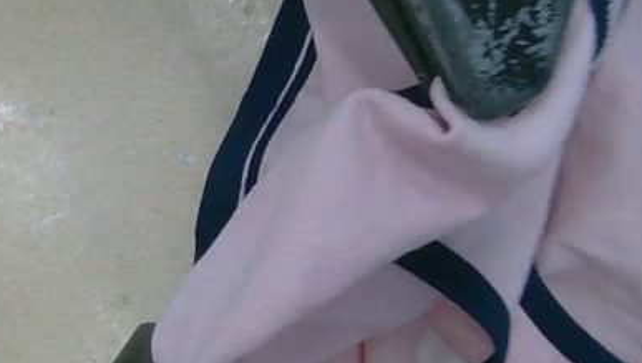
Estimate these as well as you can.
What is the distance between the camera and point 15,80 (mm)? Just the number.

203

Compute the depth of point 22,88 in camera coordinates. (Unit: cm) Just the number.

20.3

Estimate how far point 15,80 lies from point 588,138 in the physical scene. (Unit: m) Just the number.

0.157

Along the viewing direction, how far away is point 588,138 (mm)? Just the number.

188

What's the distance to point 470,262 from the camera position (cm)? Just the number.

17.2

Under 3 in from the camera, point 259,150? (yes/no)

no

